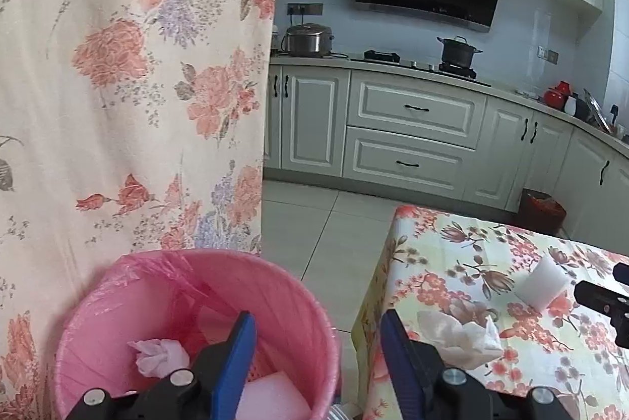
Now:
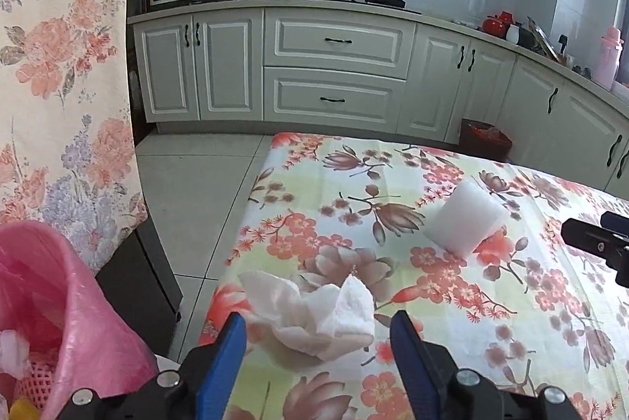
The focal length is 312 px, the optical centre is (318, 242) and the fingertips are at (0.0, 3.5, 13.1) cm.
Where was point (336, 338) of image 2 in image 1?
[482, 353]
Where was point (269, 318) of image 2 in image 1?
[437, 341]
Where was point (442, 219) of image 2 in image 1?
[527, 284]
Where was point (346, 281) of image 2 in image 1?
[488, 319]
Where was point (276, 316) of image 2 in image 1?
[441, 341]
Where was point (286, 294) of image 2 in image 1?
[450, 325]
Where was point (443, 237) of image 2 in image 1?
[527, 296]
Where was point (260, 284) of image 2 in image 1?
[429, 320]
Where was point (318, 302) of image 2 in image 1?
[472, 331]
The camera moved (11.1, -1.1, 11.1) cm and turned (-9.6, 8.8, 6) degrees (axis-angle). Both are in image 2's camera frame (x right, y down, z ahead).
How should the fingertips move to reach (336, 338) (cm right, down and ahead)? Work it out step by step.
In image 1: (482, 353)
Lens distortion: too large to triangulate
Estimated depth ~ 17.3 cm
Right of the camera ~ 1.0 cm
Down from the camera ~ 5.6 cm
Offset = (right, down, depth) - fingertips = (1.0, 5.6, 17.3) - (0.0, 3.5, 13.1) = (1.0, 2.1, 4.2) cm
Would closing now pinch that exact spot? no
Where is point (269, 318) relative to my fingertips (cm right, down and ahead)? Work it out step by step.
In image 1: (437, 341)
Lens distortion: too large to triangulate
Estimated depth ~ 19.7 cm
Right of the camera = (x - centre x) * depth / focal length = (269 - 318) * 19.7 / 312 = -3.1 cm
Down from the camera = (y - centre y) * depth / focal length = (318 - 242) * 19.7 / 312 = 4.8 cm
Offset = (right, down, depth) - fingertips = (-3.1, 4.8, 19.7) - (0.0, 3.5, 13.1) = (-3.1, 1.3, 6.6) cm
Would closing now pinch that exact spot? no
